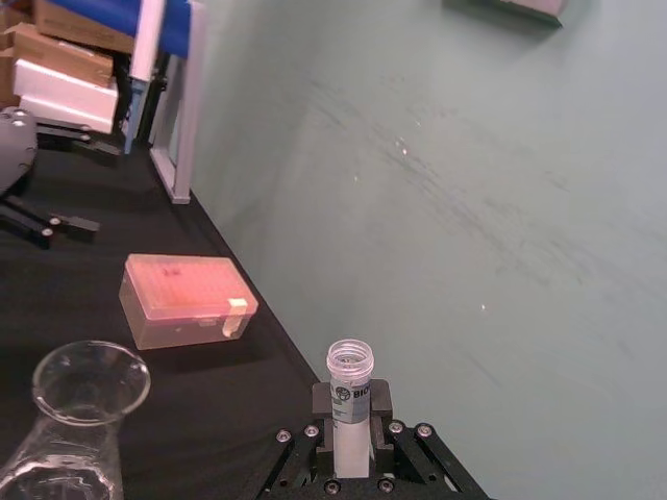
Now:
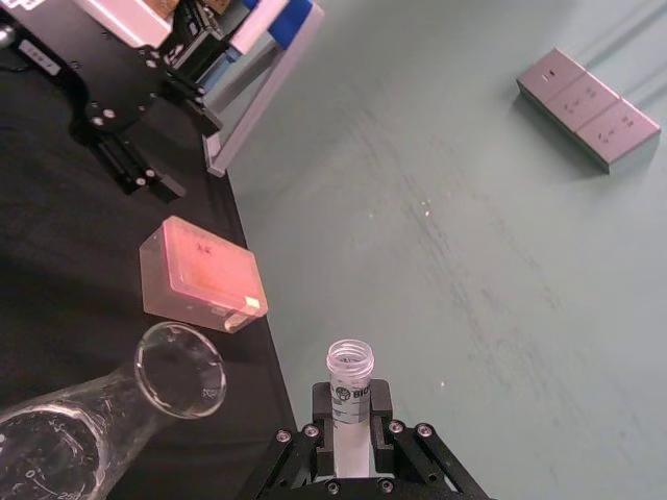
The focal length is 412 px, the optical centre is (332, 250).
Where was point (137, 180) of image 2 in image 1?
[43, 232]
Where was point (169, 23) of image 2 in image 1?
[113, 89]
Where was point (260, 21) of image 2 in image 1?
[146, 44]
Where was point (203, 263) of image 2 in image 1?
[175, 284]
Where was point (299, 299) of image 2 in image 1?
[325, 285]
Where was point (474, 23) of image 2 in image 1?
out of view
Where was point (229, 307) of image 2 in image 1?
[216, 315]
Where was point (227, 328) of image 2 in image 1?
[228, 335]
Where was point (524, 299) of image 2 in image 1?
[528, 191]
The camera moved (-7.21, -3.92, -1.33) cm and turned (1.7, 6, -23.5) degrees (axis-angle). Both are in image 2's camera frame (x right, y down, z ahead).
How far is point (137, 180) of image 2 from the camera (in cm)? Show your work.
Match in image 1: (43, 232)
Lens distortion: small
Corrected for the turn = (43, 232) rotated by (-1.7, -6, 23.5) degrees = (8, 111)
Shift in x = 8 − 137 = -129 px
Pixels from centre = 8 − 332 = -324 px
Depth = (focal length × move right − pixels from centre × move ahead) ÷ shift = (412 × (-7.21) − (-324) × (-1.33)) ÷ (-129) = (-2970.52 − 430.92) ÷ (-129) = -3401.44 ÷ (-129) = 26.4 cm
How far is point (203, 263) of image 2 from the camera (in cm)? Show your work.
Match in image 1: (175, 284)
Lens distortion: small
Corrected for the turn = (175, 284) rotated by (-1.7, -6, 23.5) degrees = (121, 220)
Shift in x = 121 − 203 = -82 px
Pixels from centre = 121 − 332 = -211 px
Depth = (focal length × move right − pixels from centre × move ahead) ÷ shift = (412 × (-7.21) − (-211) × (-1.33)) ÷ (-82) = (-2970.52 − 280.63) ÷ (-82) = -3251.15 ÷ (-82) = 39.6 cm
